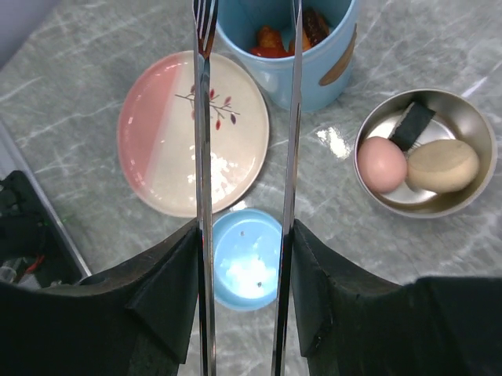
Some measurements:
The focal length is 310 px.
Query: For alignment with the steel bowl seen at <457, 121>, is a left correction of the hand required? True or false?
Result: false
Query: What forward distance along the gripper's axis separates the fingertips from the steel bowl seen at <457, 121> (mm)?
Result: 154 mm.
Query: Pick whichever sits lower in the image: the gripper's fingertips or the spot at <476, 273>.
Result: In the image, the spot at <476, 273> appears lower than the gripper's fingertips.
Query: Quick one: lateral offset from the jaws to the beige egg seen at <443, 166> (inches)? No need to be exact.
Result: 7 in right, approximately.
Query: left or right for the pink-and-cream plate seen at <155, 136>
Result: Left, no doubt.
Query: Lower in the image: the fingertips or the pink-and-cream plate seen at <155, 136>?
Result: The fingertips are lower in the image.
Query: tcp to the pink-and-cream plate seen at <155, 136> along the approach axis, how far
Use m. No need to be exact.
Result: Still 0.23 m.
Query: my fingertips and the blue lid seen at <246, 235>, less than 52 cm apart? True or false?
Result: true
